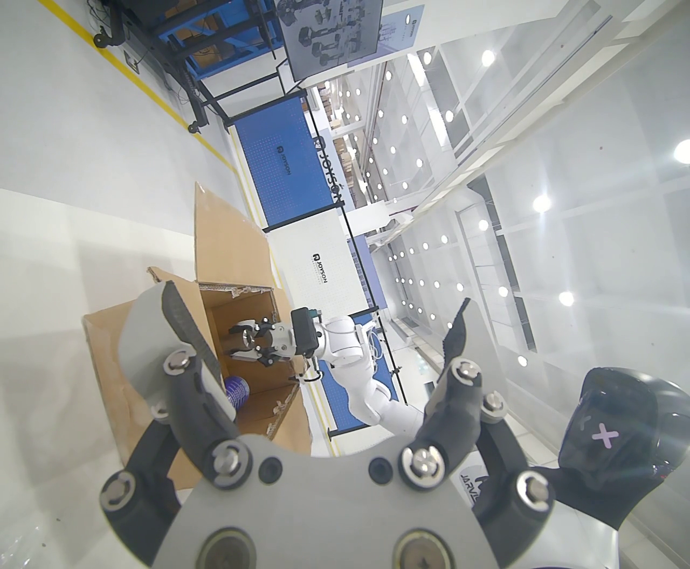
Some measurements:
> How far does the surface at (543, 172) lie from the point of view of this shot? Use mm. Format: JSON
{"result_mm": 3855}
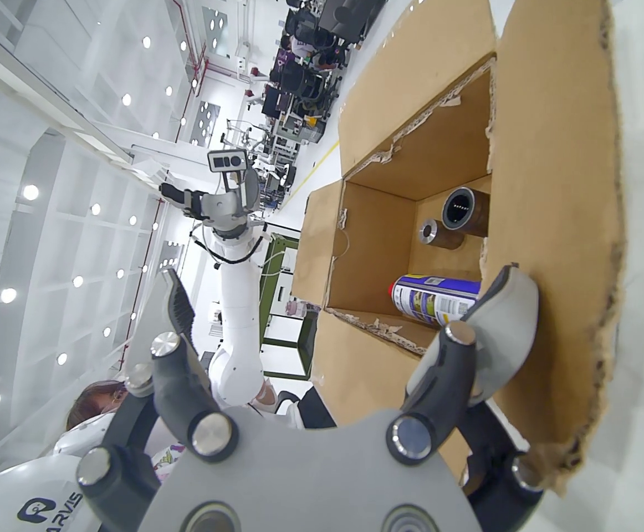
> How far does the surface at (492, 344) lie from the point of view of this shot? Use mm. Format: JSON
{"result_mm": 75}
